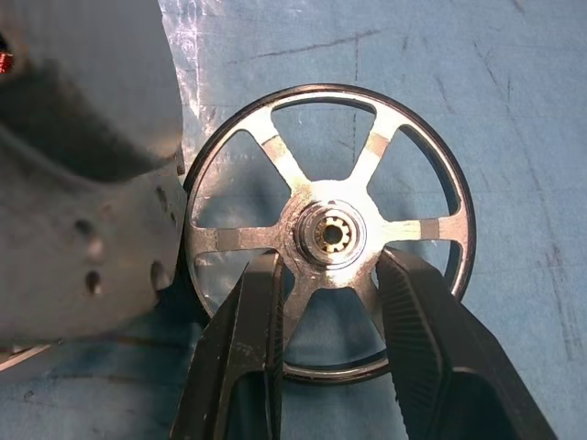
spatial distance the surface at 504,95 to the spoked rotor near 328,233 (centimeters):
13.9
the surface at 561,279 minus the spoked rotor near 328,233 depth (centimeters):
5.0
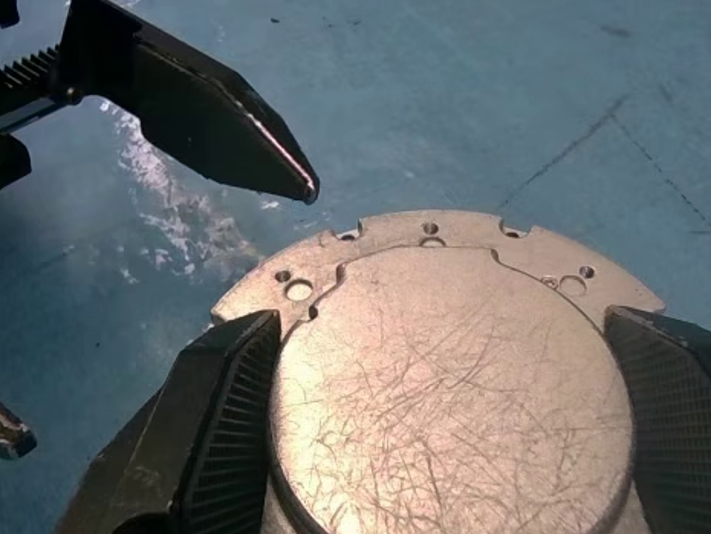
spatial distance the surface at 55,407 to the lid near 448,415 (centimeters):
9.9
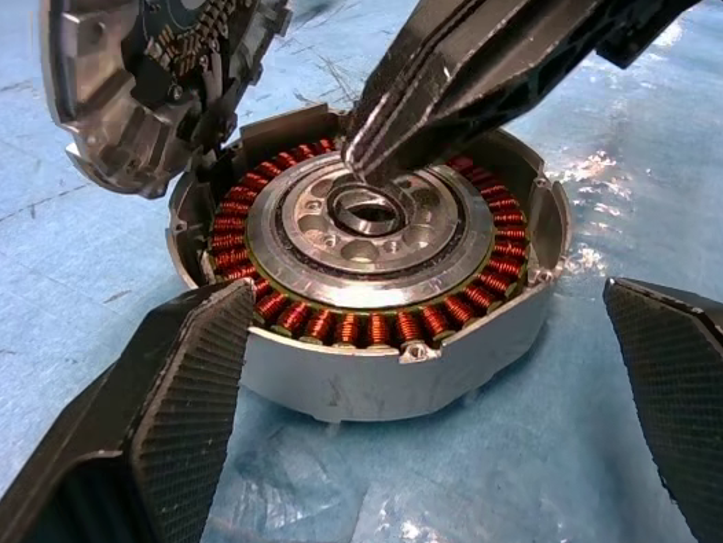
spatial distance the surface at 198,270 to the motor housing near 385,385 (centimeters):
5.0
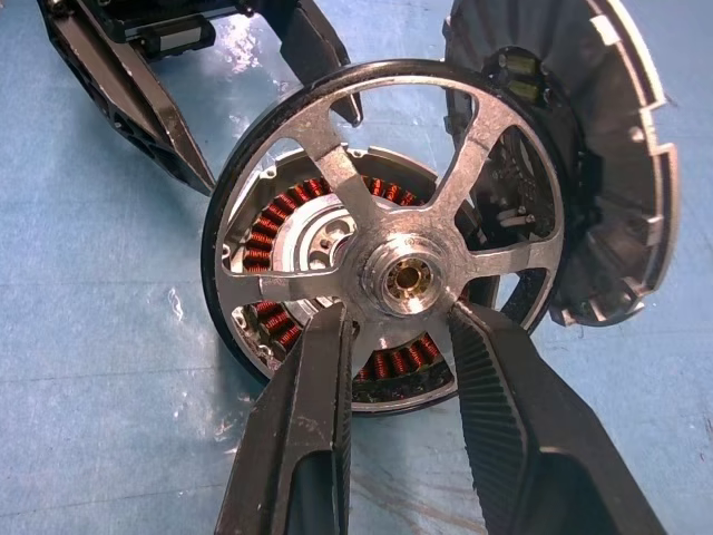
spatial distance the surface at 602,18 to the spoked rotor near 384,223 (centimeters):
5.4
